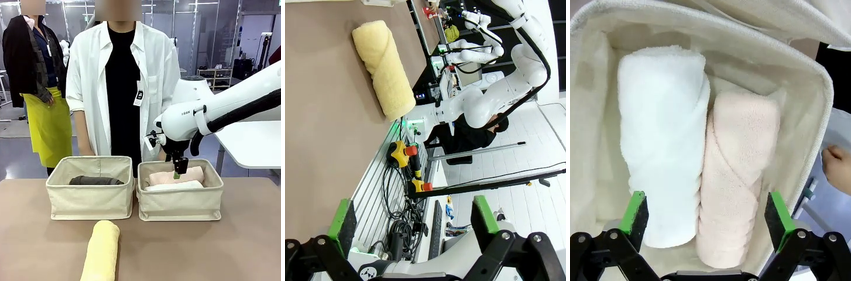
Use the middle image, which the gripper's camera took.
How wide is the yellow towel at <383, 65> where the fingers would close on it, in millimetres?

Close to 69 millimetres.

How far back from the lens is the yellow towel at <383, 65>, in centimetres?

40.8 centimetres, roughly.

